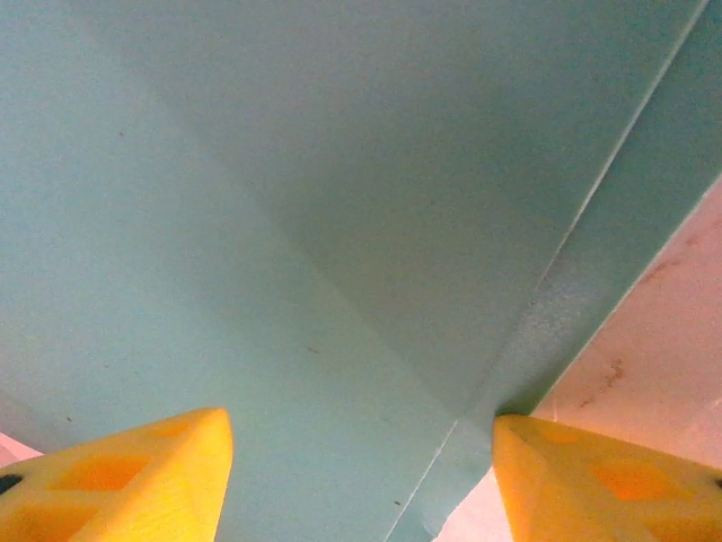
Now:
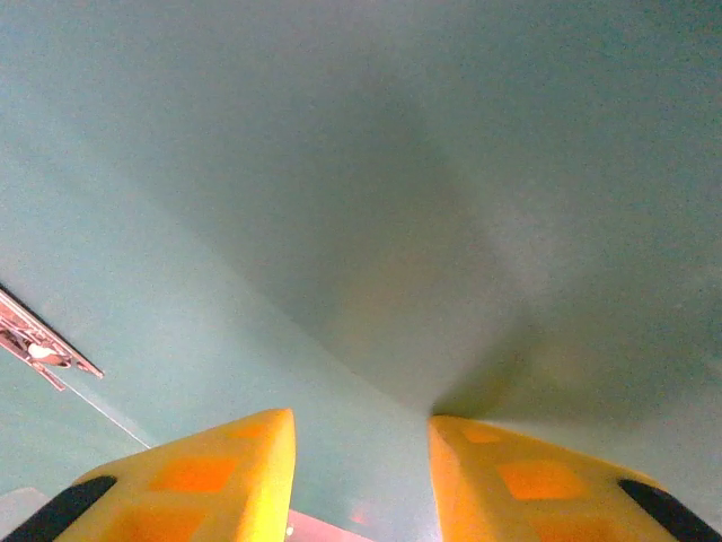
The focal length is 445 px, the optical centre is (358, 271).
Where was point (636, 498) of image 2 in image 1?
on the gripper
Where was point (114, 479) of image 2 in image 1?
on the gripper
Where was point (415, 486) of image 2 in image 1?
out of view
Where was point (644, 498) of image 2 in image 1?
on the gripper
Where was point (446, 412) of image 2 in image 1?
on the gripper
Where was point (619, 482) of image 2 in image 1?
on the gripper
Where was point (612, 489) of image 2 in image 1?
on the gripper
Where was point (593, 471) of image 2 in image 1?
on the gripper
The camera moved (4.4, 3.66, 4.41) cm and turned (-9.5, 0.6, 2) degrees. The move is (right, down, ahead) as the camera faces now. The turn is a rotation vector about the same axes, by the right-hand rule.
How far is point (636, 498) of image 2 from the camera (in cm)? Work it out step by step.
Same point in image 1: it moves with the camera, so can't triangulate
Depth by eye ≈ 5.9 cm
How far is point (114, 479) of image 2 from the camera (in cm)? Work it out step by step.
Same point in image 1: it moves with the camera, so can't triangulate
Depth by eye ≈ 6.3 cm
